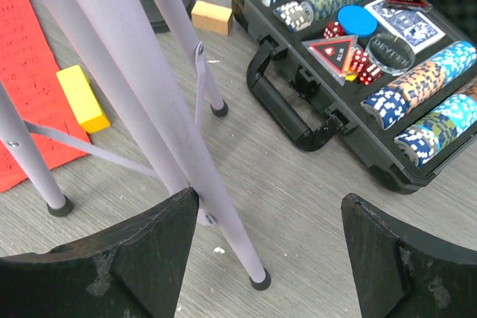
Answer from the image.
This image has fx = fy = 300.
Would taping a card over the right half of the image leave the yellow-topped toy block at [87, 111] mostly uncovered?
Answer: yes
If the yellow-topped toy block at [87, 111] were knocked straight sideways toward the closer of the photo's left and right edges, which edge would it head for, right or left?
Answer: left
